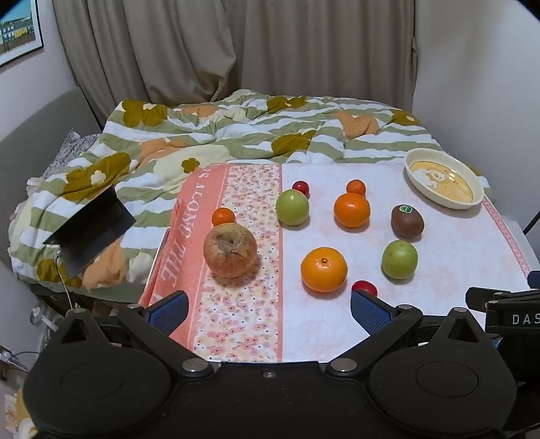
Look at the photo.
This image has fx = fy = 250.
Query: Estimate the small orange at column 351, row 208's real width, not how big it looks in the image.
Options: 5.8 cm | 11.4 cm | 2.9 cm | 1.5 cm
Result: 5.8 cm
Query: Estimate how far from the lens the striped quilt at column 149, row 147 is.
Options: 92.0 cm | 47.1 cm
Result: 92.0 cm
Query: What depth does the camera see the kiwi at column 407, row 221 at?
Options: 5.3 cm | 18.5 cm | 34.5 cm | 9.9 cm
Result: 34.5 cm
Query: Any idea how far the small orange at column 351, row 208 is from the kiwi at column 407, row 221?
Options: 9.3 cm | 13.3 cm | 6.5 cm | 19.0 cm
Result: 9.3 cm
